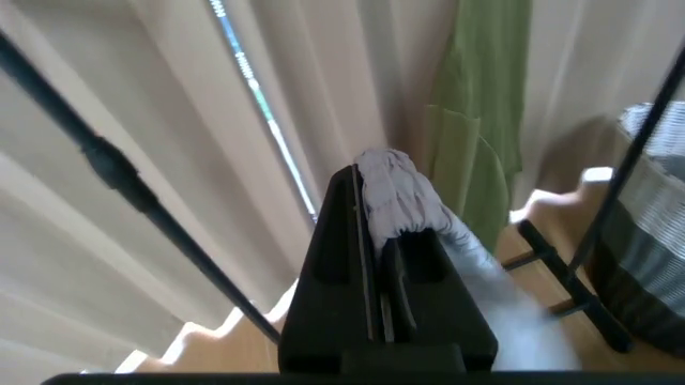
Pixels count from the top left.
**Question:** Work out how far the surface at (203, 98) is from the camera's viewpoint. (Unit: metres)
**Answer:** 0.574 m

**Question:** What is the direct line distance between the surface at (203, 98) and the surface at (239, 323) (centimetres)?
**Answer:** 75.9 cm

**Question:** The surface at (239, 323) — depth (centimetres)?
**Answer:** 107.8 cm

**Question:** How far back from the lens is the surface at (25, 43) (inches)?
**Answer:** 16.5 in

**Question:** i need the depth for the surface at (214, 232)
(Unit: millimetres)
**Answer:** 755 mm

